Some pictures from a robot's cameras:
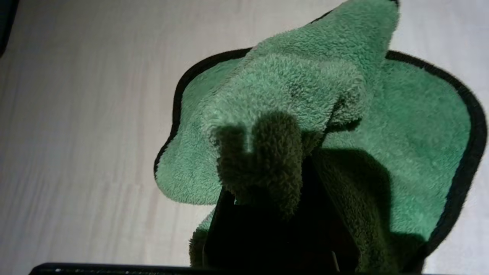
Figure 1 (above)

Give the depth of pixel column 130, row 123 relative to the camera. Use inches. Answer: Approximately 7.8 inches.
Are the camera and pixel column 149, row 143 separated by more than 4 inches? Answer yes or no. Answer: Yes.
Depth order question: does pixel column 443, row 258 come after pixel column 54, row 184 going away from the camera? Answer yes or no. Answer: No.
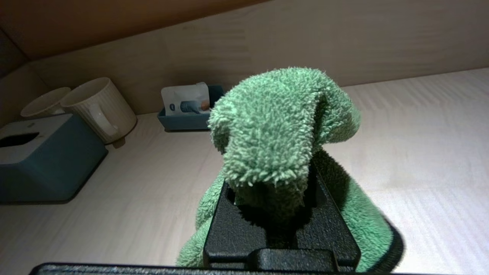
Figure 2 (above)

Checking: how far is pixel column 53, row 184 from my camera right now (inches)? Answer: Approximately 14.0 inches.
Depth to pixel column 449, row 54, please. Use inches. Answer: Approximately 14.0 inches.
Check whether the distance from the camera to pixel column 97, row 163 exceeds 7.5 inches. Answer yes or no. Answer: Yes.
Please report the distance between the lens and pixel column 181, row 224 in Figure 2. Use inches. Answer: Approximately 12.0 inches.
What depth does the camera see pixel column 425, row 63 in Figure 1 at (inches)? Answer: Approximately 5.7 inches.
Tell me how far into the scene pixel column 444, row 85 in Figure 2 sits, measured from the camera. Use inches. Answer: Approximately 14.0 inches.
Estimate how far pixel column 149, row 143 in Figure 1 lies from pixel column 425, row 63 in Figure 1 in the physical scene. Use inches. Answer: Approximately 7.5 inches.
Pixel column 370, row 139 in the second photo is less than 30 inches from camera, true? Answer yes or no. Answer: Yes.
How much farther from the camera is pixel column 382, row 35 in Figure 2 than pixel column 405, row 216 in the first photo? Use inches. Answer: 8.6 inches.
